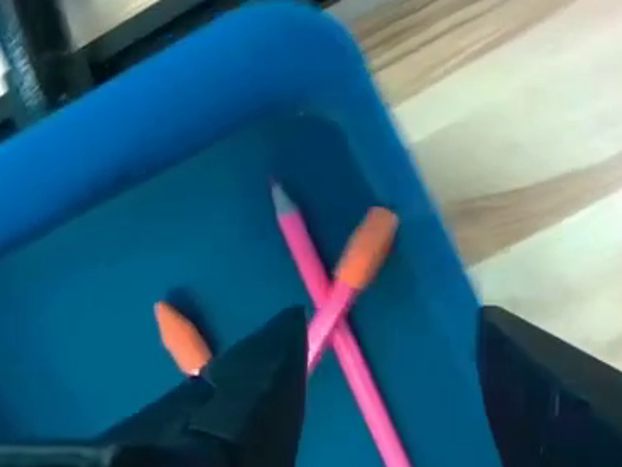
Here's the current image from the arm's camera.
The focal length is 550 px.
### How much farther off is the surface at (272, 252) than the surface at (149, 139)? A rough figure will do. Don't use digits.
Thirty millimetres.

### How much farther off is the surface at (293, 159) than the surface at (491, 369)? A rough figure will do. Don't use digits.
Eighty-four millimetres.

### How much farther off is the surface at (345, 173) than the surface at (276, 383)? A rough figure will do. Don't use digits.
One hundred two millimetres.

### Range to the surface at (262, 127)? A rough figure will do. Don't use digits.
One hundred seventy-eight millimetres.

